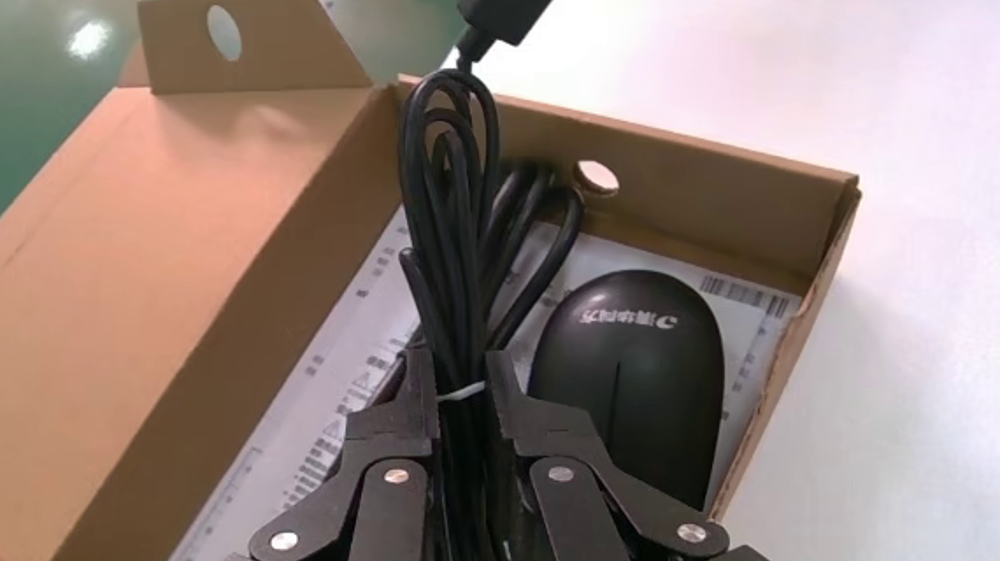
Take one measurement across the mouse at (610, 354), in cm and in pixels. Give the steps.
Actual size ≈ 6.2 cm
Edge pixels: (547, 322), (722, 412)
Size in the image = √((722 - 547)² + (412 - 322)²) = 197 px
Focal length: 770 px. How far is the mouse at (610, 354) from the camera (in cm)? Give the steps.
Distance = focal length · actual size / size in the image = 770 · 6.2 / 197 = 24.2 cm
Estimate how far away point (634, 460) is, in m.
0.231
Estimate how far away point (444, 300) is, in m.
0.159
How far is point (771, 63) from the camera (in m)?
0.313
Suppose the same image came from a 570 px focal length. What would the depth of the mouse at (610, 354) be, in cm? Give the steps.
Distance = focal length · actual size / size in the image = 570 · 6.2 / 197 = 17.9 cm
